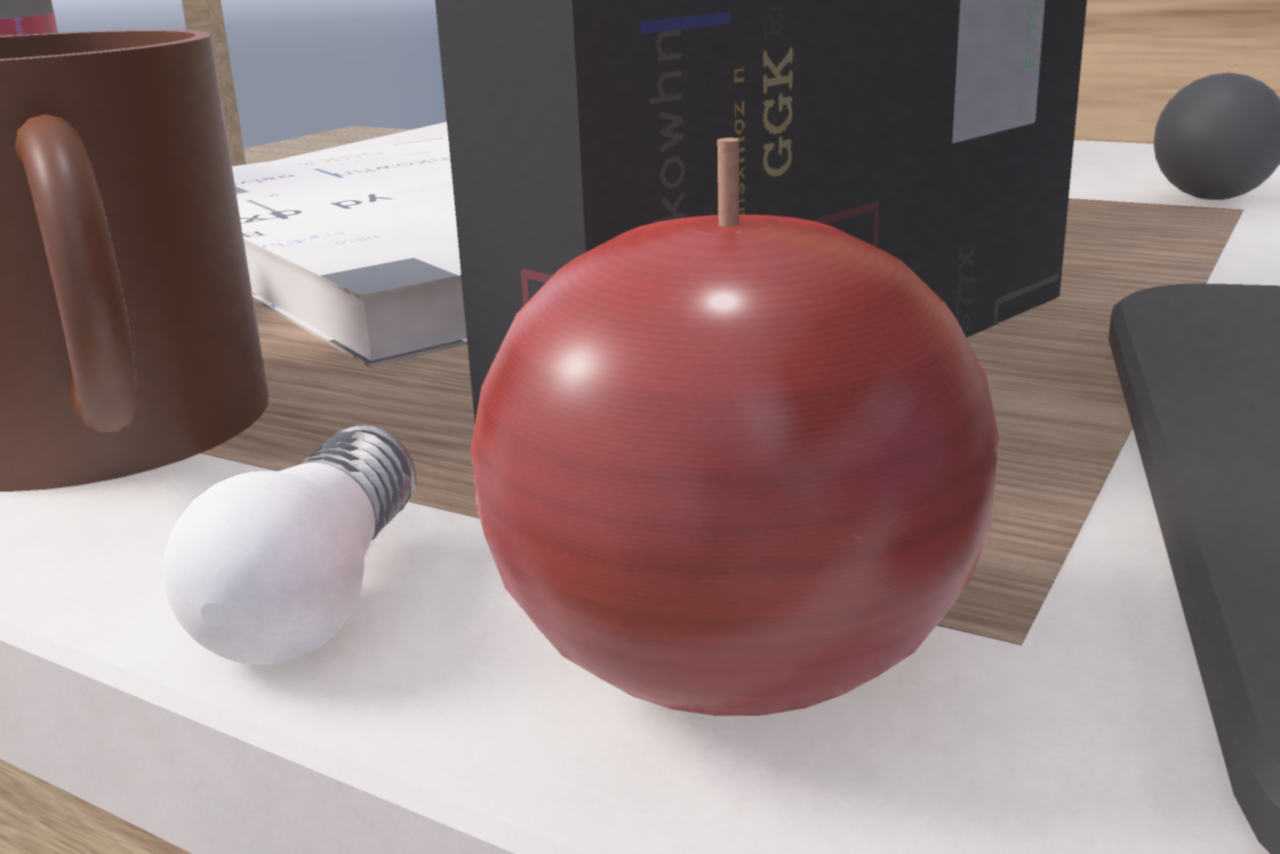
Question: Could you figure out which of the bulb located at 285,548 and the surface at 333,388 is farther away?
Answer: surface at 333,388

Question: ok so the surface at 1094,17 and the ball located at 1219,136, which one is further away from the camera in this shot
Answer: surface at 1094,17

Question: Between the surface at 693,596 and the surface at 688,98, which is at greater depth?
Answer: surface at 688,98

Question: Which one is less deep in the scene, the surface at 781,248 or the surface at 529,173?
Answer: surface at 781,248

Question: the camera and the mug located at 160,253 less than 5 inches apart?
Answer: no

Question: For this image, determine the depth of the surface at 359,444. Report lengths in inches. Number only.
Answer: 7.8

Question: Kindly provide the distance between the mug located at 160,253 and the bulb located at 285,548. Report lengths in inches. Number only.
Answer: 3.8

